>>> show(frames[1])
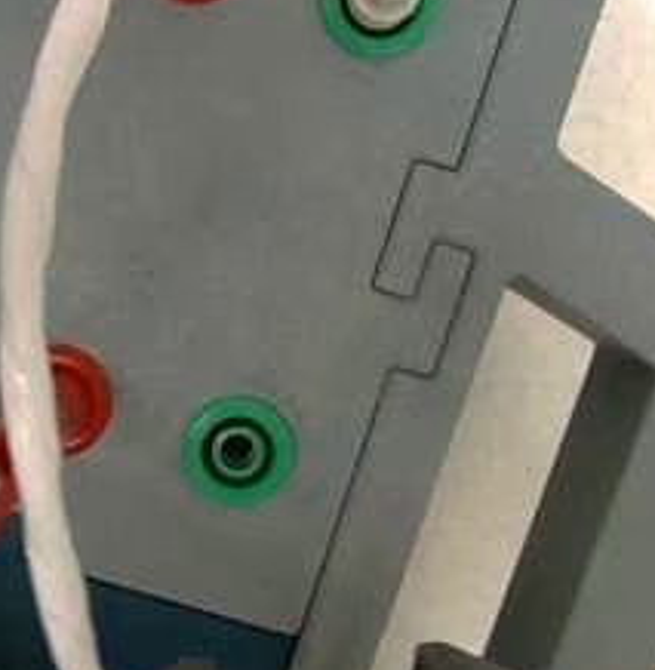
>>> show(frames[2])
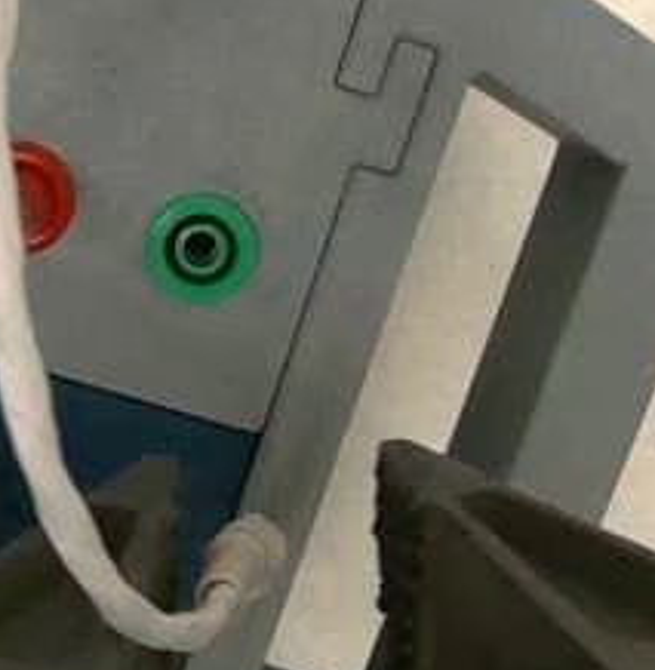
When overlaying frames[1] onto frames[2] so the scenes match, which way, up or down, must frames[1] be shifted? Up.
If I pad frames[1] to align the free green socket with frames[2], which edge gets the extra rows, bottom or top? Bottom.
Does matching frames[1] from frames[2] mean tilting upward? Yes.
